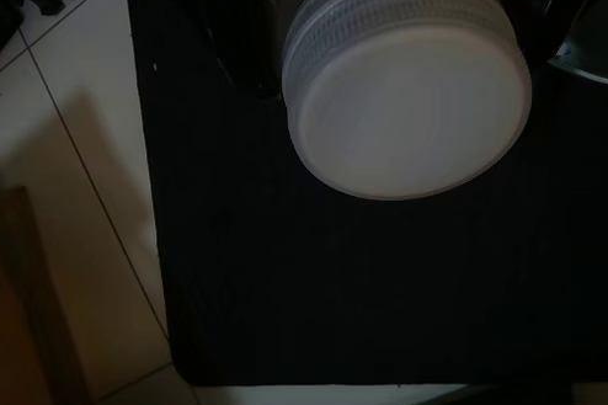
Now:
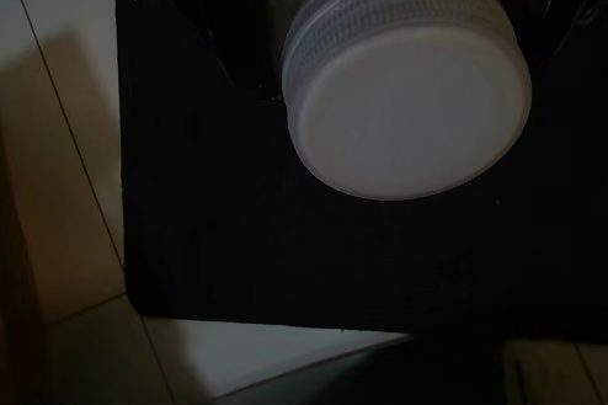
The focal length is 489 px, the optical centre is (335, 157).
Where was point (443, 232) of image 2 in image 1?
[493, 277]
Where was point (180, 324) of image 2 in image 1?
[230, 391]
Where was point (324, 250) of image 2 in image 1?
[372, 305]
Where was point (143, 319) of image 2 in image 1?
[192, 388]
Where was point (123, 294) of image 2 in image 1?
[170, 364]
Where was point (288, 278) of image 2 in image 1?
[338, 337]
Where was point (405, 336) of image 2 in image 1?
[466, 387]
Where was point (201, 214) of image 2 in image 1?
[242, 278]
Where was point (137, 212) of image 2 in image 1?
[176, 280]
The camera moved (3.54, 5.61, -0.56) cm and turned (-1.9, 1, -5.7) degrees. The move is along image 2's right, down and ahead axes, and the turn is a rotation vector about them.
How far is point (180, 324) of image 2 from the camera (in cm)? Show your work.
Same point in image 1: (230, 391)
Lens distortion: small
With the camera's turn undone = (230, 391) rotated by (1.9, -1, 5.7) degrees = (201, 361)
Shift in y = 361 - 324 = 37 px
Pixels from centre = 361 - 157 = 204 px
Depth = (focal length · move down - pixels from centre · move ahead) / shift = (489 · 5.61 - 204 · (-0.56)) / 37 = (2743.29 - (-114.24)) / 37 = 2857.53 / 37 = 77.2 cm
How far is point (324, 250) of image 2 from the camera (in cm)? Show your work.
Same point in image 1: (372, 305)
Lens distortion: small
With the camera's turn undone = (372, 305) rotated by (1.9, -1, 5.7) degrees = (349, 290)
Shift in y = 290 - 250 = 40 px
Pixels from centre = 290 - 157 = 133 px
Depth = (focal length · move down - pixels from centre · move ahead) / shift = (489 · 5.61 - 133 · (-0.56)) / 40 = (2743.29 - (-74.48)) / 40 = 2817.77 / 40 = 70.4 cm
